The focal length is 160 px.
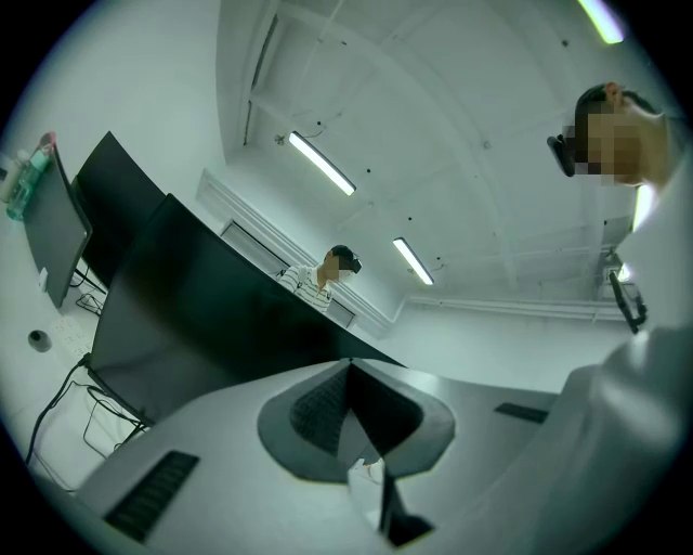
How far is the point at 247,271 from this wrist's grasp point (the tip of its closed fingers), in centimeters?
18.9

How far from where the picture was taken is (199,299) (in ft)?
0.60

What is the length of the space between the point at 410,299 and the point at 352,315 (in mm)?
1563

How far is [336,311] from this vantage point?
3925 mm

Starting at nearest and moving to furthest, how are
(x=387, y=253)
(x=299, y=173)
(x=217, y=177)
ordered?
(x=217, y=177) → (x=299, y=173) → (x=387, y=253)

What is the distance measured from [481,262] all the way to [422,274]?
1164mm

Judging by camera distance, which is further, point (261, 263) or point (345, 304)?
point (345, 304)

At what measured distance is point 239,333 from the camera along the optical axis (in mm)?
206

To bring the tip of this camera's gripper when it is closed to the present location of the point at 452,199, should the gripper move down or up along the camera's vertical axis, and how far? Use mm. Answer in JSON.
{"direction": "up", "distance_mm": 1207}

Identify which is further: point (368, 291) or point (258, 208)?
point (368, 291)

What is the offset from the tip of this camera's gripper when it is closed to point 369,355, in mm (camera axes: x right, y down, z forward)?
(37, 95, 185)

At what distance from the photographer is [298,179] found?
314.0 centimetres

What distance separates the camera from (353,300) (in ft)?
11.97

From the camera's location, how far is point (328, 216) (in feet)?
11.45

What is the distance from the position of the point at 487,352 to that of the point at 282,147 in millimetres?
5396

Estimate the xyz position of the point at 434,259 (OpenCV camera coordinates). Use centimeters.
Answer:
(186.3, -38.5, 319.0)

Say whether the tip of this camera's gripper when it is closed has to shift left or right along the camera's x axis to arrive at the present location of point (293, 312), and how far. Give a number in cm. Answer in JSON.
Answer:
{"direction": "left", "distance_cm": 8.7}

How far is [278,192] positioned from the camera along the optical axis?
3.02 meters

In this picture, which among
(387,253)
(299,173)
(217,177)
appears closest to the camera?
(217,177)

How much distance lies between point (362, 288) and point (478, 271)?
250.5 centimetres

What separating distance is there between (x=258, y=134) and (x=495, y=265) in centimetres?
526.5

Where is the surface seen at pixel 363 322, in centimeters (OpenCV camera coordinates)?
(43.5, 115.0, 410.2)

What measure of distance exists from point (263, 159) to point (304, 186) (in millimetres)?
1108

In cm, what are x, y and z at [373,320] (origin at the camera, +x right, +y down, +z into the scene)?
(67.2, 107.2, 401.1)

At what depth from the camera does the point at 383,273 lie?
409.1cm

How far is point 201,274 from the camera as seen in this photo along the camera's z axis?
0.602 feet
